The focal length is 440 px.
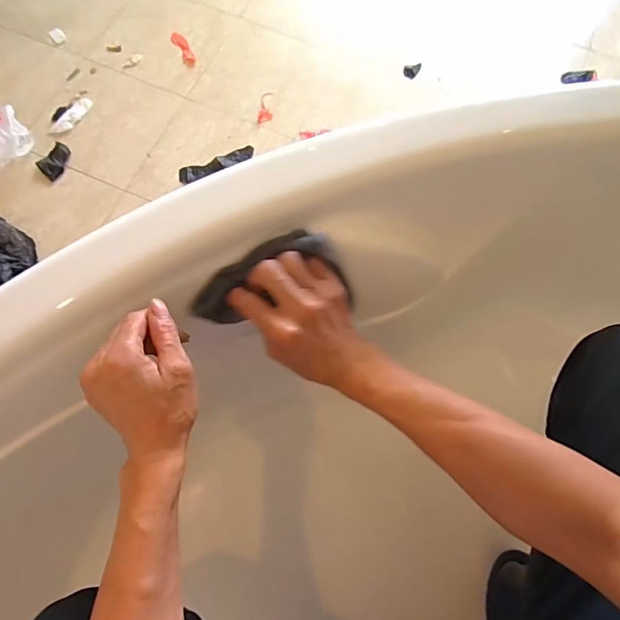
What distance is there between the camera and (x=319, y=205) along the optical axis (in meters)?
0.718

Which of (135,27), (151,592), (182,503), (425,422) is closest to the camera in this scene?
(151,592)

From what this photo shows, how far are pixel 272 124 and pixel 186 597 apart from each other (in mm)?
999

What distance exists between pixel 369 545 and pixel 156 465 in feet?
1.557

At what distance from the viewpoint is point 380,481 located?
0.705 metres

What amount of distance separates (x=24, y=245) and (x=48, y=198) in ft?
0.424

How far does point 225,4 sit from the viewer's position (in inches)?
48.40

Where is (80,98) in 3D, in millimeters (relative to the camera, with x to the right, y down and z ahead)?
(-562, -516, 1091)

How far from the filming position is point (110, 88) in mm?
1111

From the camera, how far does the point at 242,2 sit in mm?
1232

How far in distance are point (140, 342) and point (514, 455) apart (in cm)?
30.3

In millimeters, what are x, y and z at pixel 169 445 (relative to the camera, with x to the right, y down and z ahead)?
(-109, 105, 335)

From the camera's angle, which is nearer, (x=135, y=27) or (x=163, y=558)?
(x=163, y=558)

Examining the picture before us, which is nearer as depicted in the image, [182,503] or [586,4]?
[182,503]

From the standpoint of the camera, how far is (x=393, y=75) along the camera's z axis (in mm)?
1159

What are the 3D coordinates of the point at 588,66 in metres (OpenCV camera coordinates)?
(0.735, -0.640, 1.195)

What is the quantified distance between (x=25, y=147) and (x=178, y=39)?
1.557ft

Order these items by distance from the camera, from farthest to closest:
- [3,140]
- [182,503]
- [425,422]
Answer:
[3,140]
[182,503]
[425,422]

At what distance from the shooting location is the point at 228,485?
2.231 feet

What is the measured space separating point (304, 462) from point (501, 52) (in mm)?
1154

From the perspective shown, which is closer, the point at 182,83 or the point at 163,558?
the point at 163,558

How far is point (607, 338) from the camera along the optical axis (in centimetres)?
46.2

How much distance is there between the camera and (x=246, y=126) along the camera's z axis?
1.096 meters
